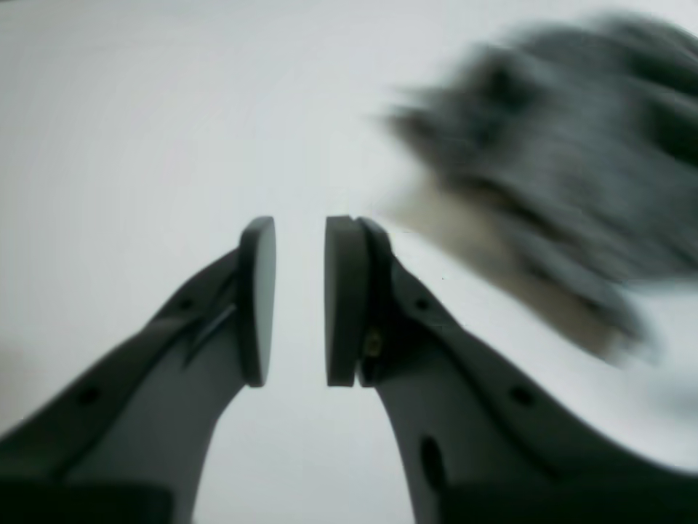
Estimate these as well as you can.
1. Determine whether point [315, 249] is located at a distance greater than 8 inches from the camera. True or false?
true
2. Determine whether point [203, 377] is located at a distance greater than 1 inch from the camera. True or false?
true
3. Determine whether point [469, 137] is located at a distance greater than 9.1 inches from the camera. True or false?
true
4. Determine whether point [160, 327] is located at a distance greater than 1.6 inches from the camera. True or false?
true
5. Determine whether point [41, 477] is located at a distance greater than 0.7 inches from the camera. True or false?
true
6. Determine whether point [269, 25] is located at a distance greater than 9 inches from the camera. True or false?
true
